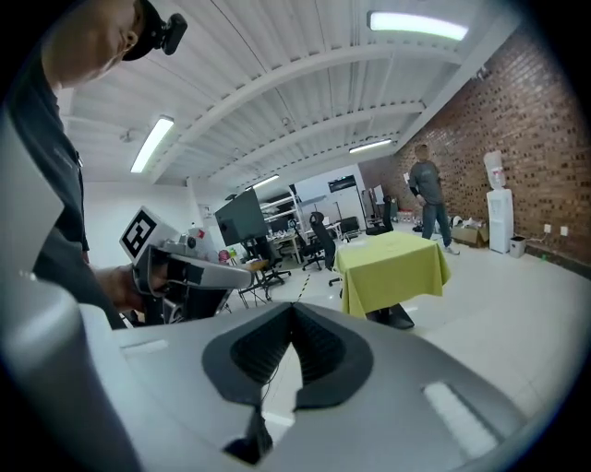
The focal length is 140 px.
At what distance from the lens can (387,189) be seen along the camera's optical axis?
5223 mm

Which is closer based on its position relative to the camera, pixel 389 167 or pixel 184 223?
pixel 184 223

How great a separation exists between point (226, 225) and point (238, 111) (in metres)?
1.91

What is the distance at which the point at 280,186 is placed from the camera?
4872mm

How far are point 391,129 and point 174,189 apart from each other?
19.270 feet

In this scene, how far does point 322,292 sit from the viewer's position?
191.8 centimetres

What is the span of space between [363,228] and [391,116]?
3.85 m

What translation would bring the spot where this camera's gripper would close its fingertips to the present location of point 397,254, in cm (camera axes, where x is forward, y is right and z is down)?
(60.2, 61.6, 8.2)

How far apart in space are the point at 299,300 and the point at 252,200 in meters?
1.57

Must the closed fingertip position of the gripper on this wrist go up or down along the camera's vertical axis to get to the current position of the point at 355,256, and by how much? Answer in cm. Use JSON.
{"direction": "down", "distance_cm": 11.8}

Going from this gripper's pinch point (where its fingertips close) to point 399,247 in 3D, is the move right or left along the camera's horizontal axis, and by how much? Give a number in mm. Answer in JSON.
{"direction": "right", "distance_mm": 705}

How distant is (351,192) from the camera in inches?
200.18

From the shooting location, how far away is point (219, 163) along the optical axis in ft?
9.51

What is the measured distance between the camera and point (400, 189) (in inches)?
164.50

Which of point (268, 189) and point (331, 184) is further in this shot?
point (331, 184)

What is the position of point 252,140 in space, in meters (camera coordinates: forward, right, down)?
(2.507, -0.855, -1.884)

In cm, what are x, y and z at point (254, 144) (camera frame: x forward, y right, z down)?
(265.4, -85.4, -189.1)

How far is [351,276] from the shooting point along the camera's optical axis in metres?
0.76

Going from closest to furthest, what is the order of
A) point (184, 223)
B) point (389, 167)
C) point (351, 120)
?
point (351, 120) < point (184, 223) < point (389, 167)

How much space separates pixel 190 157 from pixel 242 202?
1.70m

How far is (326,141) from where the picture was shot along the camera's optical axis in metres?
3.29

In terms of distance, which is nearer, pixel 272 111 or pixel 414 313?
pixel 414 313

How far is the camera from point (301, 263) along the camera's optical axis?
11.557ft

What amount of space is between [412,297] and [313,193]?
6361 mm

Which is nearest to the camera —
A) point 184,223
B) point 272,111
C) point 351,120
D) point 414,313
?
point 414,313

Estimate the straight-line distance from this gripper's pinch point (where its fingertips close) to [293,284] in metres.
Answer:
2.51

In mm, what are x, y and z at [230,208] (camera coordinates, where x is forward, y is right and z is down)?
(2183, -1058, -387)
